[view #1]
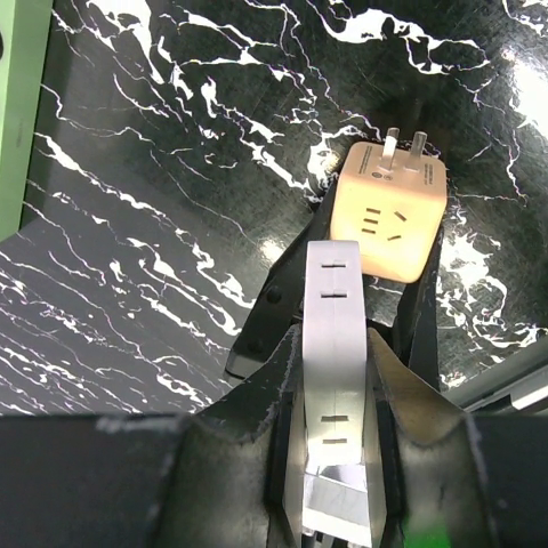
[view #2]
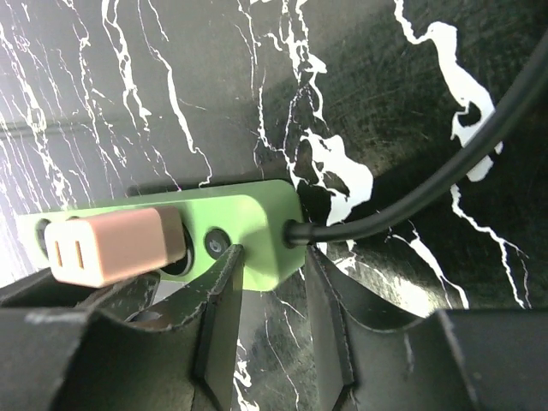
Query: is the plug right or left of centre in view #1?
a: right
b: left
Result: a
